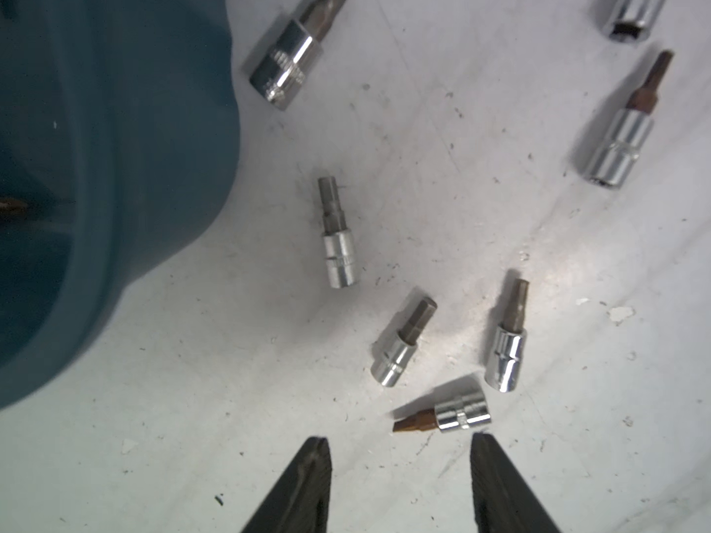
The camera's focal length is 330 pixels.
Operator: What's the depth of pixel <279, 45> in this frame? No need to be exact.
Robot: The depth of pixel <279, 45> is 9 cm.
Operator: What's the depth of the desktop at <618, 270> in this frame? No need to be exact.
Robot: The depth of the desktop at <618, 270> is 11 cm.
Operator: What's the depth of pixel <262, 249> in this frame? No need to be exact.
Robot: The depth of pixel <262, 249> is 11 cm.
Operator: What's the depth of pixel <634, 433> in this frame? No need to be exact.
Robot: The depth of pixel <634, 433> is 13 cm.
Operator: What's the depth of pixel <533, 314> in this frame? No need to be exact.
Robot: The depth of pixel <533, 314> is 11 cm.
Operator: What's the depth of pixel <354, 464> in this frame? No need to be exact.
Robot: The depth of pixel <354, 464> is 14 cm.
